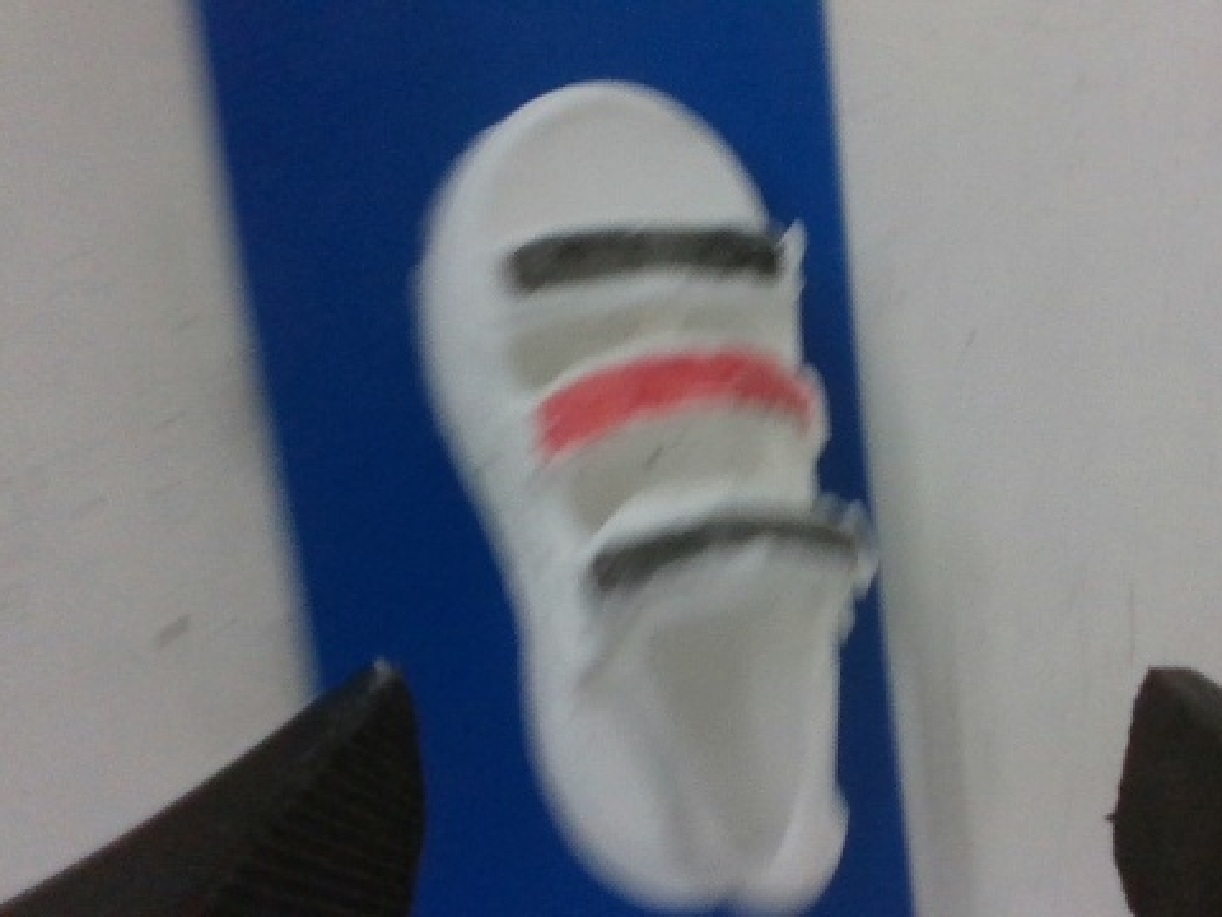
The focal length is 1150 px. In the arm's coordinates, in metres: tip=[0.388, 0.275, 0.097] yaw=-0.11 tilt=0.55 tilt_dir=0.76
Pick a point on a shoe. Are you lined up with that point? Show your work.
Shoe: pixel (658, 561)
Where the gripper would land: (616, 705)
Gap right in the image ≈ 0.004 m
Gap up in the image ≈ 0.022 m
Image right, in the arm's axes = (cos(yaw), sin(yaw)) = (cos(-0.11), sin(-0.11)) = (0.994, -0.110)
Image up, in the arm's axes = (-sin(yaw), cos(yaw)) = (0.110, 0.994)
Move = gap right × image right + gap up × image up = 0.004 × (0.994, -0.110) + 0.022 × (0.110, 0.994) = (0.006, 0.021) m
Goal = tip + move = (0.388, 0.275) + (0.006, 0.021) = (0.394, 0.296) m
Length of the move = √(0.006² + 0.021²) = 0.022 m
Lined up (within 0.02 m)? 0.022 ≥ 0.02, so no
